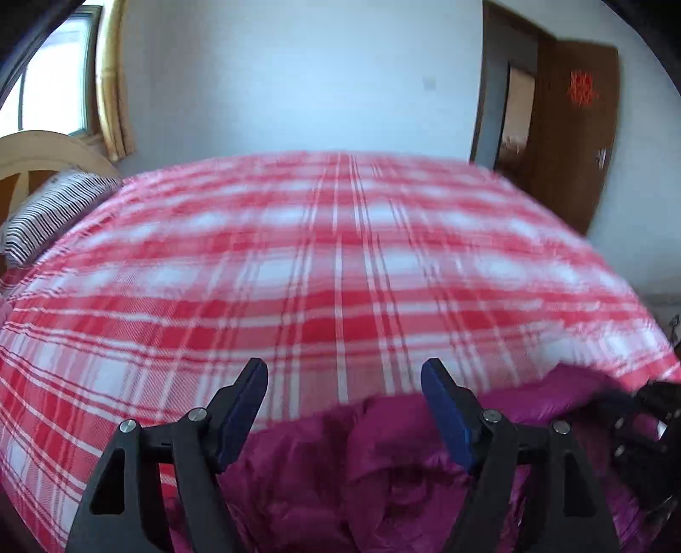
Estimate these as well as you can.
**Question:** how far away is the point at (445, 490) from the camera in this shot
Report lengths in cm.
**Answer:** Maybe 12.0 cm.

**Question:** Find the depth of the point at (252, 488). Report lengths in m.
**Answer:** Somewhere near 0.119 m.

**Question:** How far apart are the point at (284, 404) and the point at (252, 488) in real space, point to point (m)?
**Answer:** Straight line: 0.076 m.

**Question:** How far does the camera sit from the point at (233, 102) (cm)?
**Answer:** 134.6 cm or so.

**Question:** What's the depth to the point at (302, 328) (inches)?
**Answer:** Looks like 9.6 in.

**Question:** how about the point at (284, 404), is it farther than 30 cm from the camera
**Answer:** Nope

